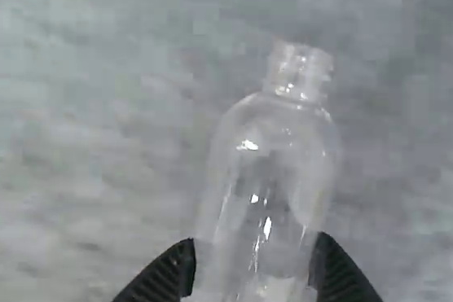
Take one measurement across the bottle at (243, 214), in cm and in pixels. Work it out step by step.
True span: about 4.7 cm
Endpoints: (200, 208), (321, 226)
Span in pixels = sqrt((321 - 200)^2 + (226 - 208)^2) = 122 px
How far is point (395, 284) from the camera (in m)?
0.160
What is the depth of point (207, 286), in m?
0.142
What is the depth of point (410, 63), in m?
0.133
